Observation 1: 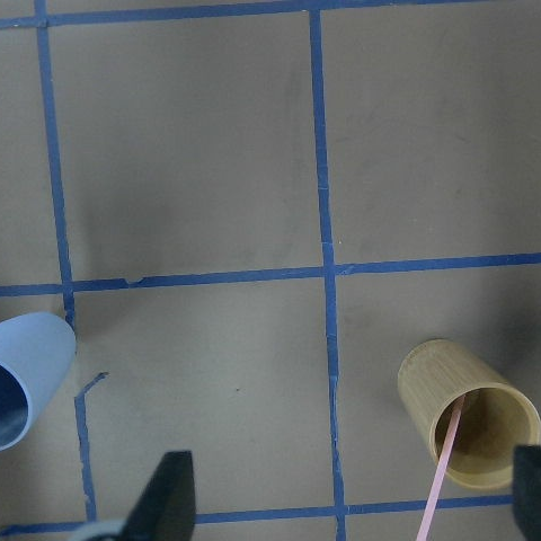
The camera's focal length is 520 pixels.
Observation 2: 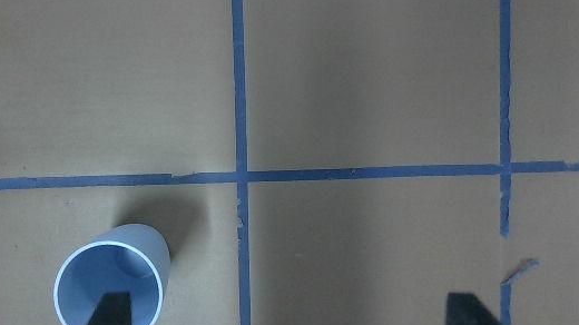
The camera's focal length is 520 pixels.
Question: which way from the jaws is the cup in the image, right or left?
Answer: Left

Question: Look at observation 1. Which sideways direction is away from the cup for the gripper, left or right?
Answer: Right

